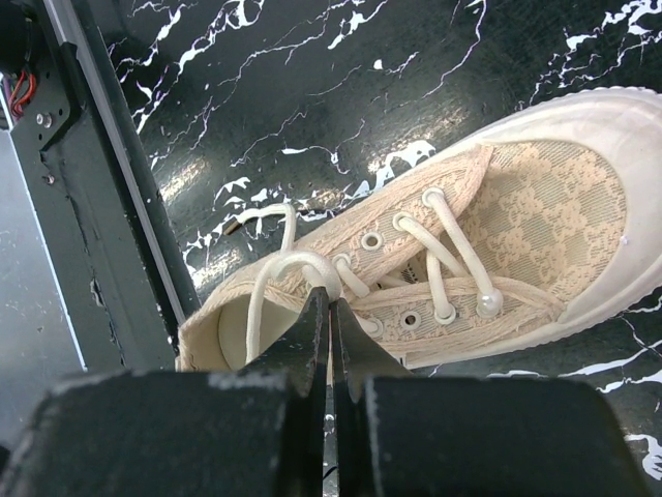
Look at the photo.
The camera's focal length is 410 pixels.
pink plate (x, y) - not in view
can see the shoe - YES
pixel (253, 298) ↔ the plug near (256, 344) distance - no plug visible
